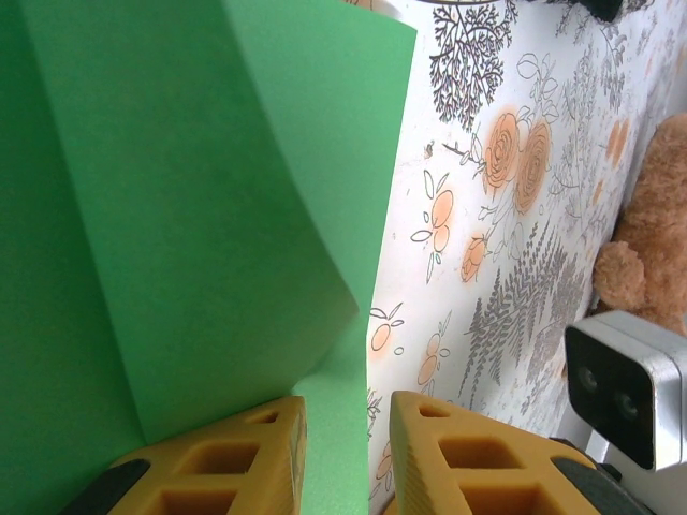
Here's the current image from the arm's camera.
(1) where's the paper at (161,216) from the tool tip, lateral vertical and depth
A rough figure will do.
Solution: The gripper-frame move from the fingertips to the paper at (161,216) is 26 mm left, 52 mm up and 15 mm back.
